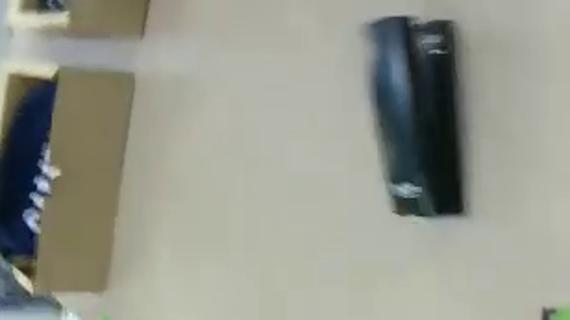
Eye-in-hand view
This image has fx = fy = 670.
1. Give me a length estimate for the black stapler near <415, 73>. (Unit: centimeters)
11.2 cm.
